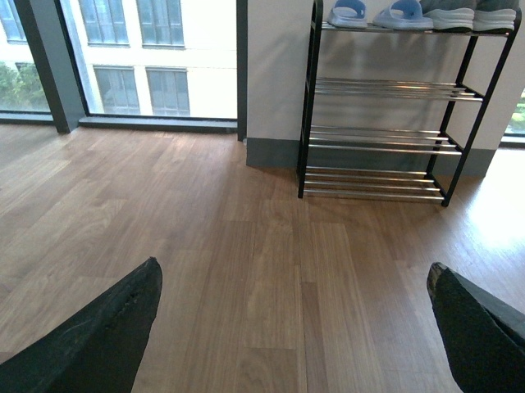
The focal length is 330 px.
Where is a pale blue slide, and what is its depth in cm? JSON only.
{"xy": [349, 12], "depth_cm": 84.9}
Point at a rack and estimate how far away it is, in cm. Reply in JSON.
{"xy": [317, 180], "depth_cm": 118.2}
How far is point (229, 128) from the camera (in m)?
1.57
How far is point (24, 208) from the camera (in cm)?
101.1
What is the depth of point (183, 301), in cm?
71.3
